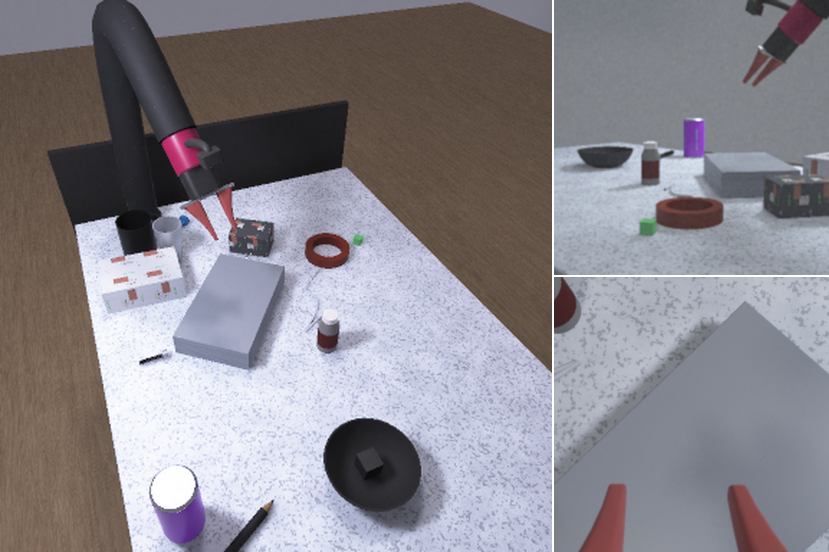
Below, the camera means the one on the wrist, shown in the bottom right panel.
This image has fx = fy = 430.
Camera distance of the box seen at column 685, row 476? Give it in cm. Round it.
32
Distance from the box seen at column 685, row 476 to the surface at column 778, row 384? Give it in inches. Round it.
4
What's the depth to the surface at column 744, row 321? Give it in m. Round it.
0.34
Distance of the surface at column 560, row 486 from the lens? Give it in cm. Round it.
32
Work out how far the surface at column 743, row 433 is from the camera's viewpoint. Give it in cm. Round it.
32
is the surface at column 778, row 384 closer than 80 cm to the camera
yes
